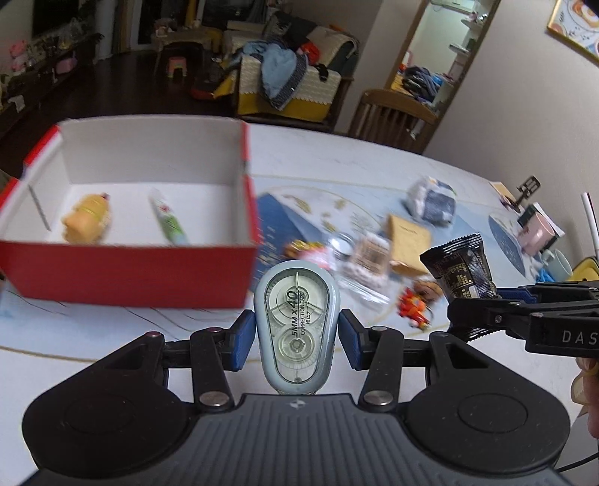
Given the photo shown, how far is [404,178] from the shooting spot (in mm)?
581

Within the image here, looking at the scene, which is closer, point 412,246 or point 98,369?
point 98,369

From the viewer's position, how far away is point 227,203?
38.2 cm

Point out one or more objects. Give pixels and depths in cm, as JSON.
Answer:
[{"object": "open red box", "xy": [127, 267], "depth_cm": 19.8}, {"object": "green tube", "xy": [168, 221], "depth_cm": 31.6}, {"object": "pale blue-grey correction tape", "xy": [296, 329], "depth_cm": 14.9}, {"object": "yellow toy", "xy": [88, 221], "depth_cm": 25.4}, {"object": "table", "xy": [318, 149], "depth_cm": 55.2}, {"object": "sofa", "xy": [317, 91], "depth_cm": 175.7}]

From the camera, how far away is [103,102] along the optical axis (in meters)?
1.86

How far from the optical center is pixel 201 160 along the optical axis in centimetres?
36.4

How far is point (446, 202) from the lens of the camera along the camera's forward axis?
0.48 metres

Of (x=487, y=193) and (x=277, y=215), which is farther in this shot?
(x=487, y=193)

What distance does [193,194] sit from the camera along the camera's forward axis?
37.7 cm

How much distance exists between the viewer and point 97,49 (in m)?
2.47

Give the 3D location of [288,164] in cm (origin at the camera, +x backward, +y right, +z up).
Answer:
(-48.9, -1.4, 15.3)

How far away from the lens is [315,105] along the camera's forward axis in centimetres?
185.7

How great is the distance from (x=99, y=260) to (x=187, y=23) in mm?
4671

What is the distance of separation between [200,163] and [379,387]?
14.83 inches

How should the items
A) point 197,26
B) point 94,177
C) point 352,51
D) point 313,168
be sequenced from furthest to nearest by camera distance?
point 197,26 → point 352,51 → point 313,168 → point 94,177

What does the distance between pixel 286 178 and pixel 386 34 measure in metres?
1.97

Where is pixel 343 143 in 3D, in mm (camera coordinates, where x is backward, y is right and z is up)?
(-605, 108, 244)

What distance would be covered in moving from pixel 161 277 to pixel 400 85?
3.98 m
